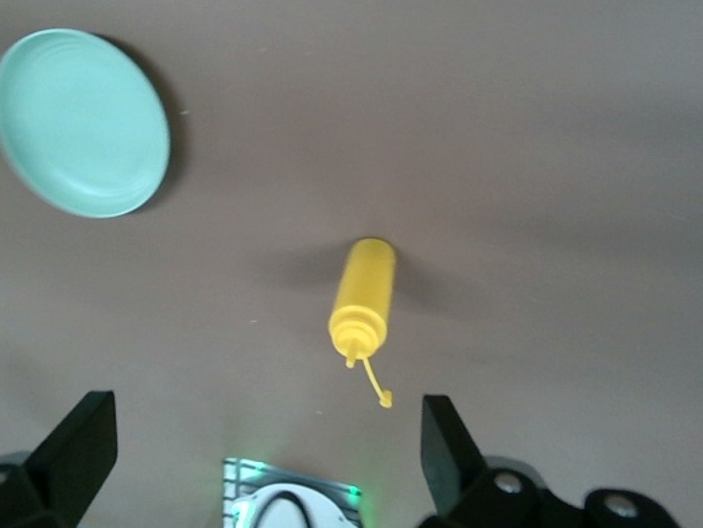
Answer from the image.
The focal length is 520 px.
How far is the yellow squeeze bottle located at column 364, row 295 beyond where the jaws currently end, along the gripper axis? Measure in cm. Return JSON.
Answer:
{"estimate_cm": 26.5}
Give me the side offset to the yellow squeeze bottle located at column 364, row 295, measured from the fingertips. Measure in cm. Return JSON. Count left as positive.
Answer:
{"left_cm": -6.0}
